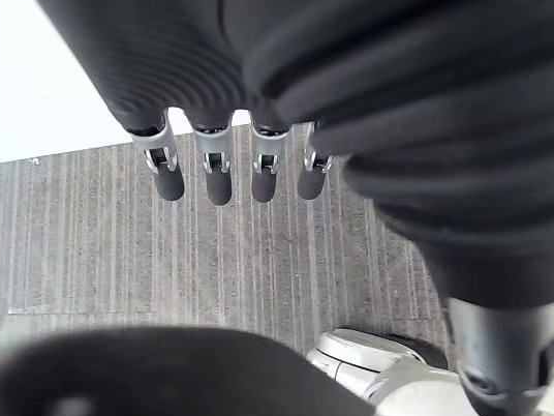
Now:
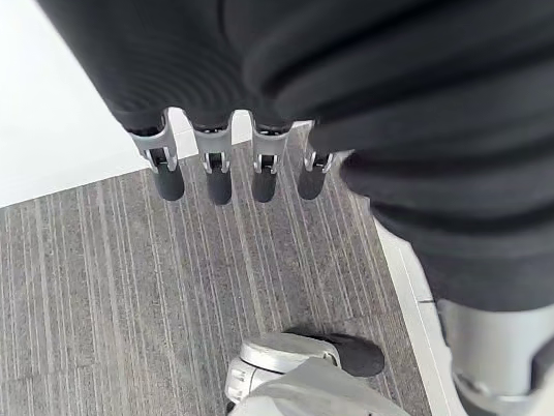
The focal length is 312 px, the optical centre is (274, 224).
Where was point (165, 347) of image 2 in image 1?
[217, 309]
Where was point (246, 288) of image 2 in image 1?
[305, 267]
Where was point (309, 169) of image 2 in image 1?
on the gripper
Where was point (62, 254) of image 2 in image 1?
[132, 203]
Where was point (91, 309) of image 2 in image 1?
[153, 261]
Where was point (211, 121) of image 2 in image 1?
on the gripper
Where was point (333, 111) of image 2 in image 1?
on the gripper
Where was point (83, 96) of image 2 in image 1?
hidden
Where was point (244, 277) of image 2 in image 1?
[305, 256]
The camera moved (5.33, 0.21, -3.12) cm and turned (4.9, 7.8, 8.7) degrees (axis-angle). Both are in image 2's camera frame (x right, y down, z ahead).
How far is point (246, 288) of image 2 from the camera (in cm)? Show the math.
Same point in image 1: (305, 267)
Lens distortion: small
Without the rotation = (305, 267) rotated by (-4.9, -7.8, -8.7) degrees = (271, 292)
Disparity in x = 271 - 246 = 25 px
Pixels from centre = 271 - 274 = -3 px
Depth = (focal length * move right - pixels from centre * move ahead) / disparity = (312 * 5.33 - (-3) * (-3.12)) / 25 = (1662.96 - 9.36) / 25 = 1653.6 / 25 = 66.1 cm
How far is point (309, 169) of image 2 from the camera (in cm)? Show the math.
Same point in image 1: it moves with the camera, so can't triangulate
Estimated depth ~ 17.7 cm
